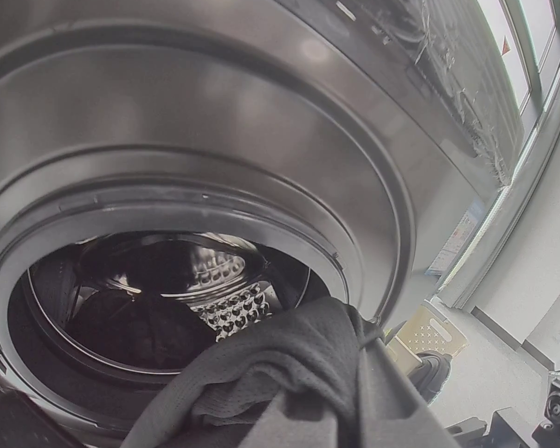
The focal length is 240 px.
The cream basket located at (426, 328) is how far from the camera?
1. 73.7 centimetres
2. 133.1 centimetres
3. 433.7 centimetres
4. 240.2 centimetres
1
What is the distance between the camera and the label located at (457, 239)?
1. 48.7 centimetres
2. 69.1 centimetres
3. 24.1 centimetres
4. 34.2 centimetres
3
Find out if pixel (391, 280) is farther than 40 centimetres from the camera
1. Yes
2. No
2
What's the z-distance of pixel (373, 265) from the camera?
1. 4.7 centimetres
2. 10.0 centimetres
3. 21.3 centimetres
3
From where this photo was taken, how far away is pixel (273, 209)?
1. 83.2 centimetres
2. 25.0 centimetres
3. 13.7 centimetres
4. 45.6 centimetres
3
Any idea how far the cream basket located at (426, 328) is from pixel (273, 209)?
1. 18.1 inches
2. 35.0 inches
2
